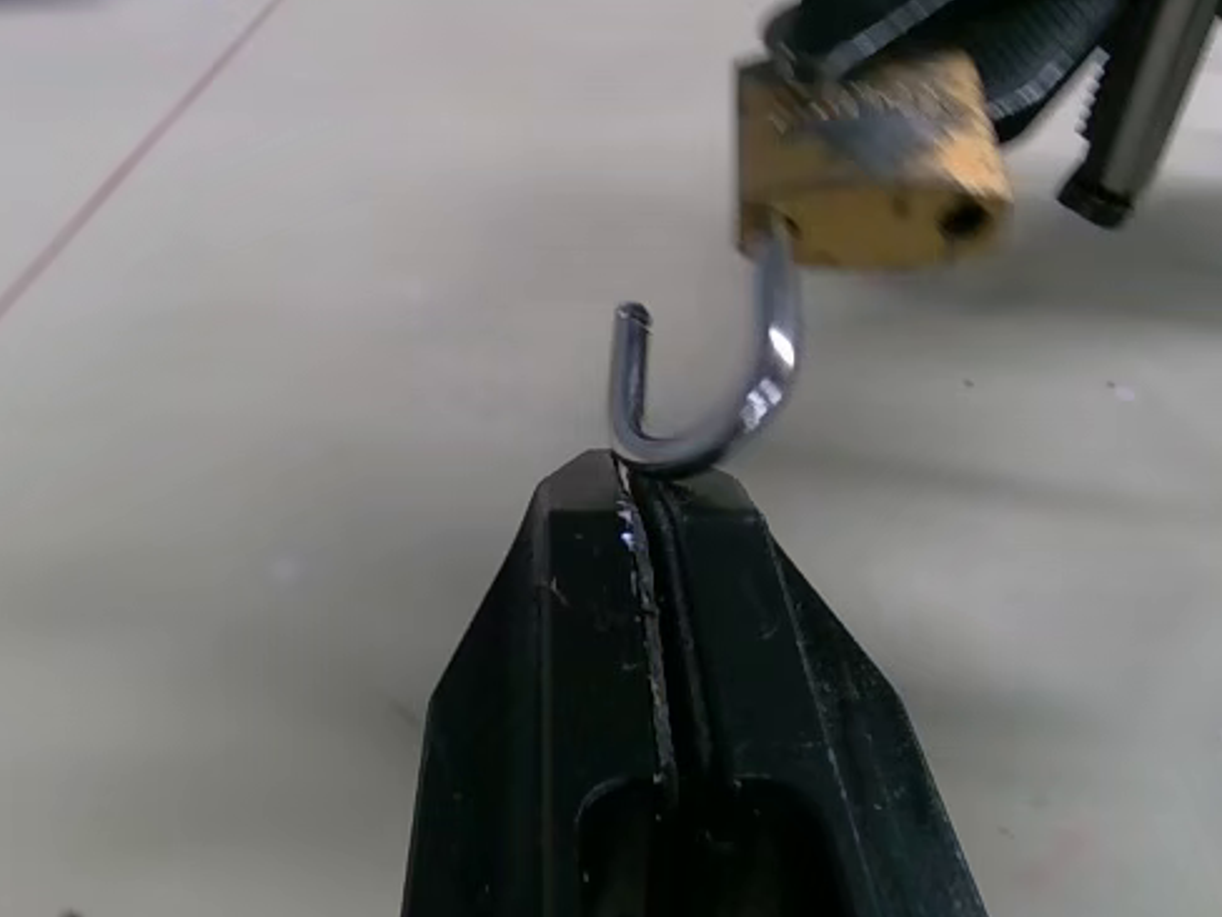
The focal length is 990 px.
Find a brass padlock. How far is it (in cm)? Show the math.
Position in the image: (880, 169)
Opposite edges: (739, 168), (999, 157)
Apparent span = sqrt((999 - 739)^2 + (168 - 157)^2) = 260 px
Physical span: about 2.4 cm
Distance from the camera = focal length * physical span / apparent span = 990 * 2.4 / 260 = 9.1 cm
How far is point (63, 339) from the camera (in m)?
0.246
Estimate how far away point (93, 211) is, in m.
0.284
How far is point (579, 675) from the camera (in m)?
0.064
